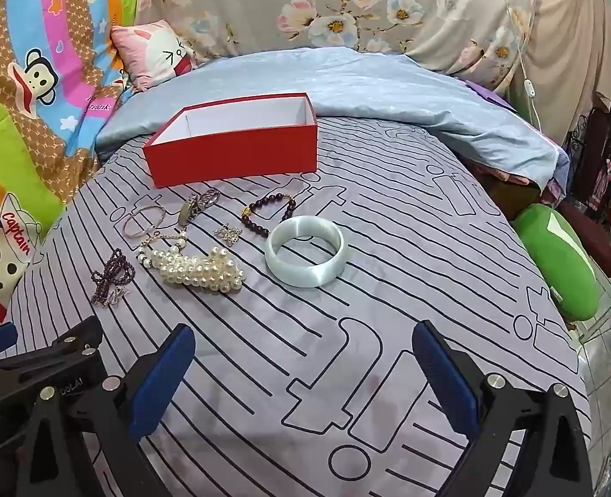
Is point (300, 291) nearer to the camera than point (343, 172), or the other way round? point (300, 291)
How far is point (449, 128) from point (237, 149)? around 441 millimetres
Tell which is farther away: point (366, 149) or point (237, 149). point (366, 149)
